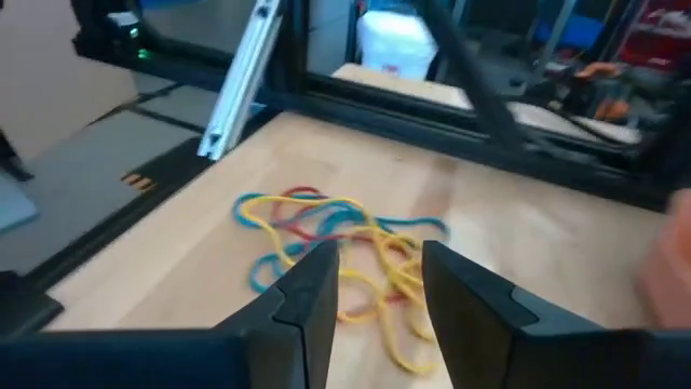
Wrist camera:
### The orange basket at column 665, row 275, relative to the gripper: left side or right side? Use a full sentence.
Aligning the TCP with the orange basket at column 665, row 275 requires a shift to the right.

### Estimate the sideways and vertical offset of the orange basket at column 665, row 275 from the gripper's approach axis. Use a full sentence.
To line the gripper up with the orange basket at column 665, row 275 in its own frame, it should move 16.7 centimeters to the right and 5.2 centimeters down.

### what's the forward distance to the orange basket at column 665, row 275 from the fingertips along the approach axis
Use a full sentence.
In the pointing direction, the distance still to close between the jaws and the orange basket at column 665, row 275 is 7.1 centimeters.

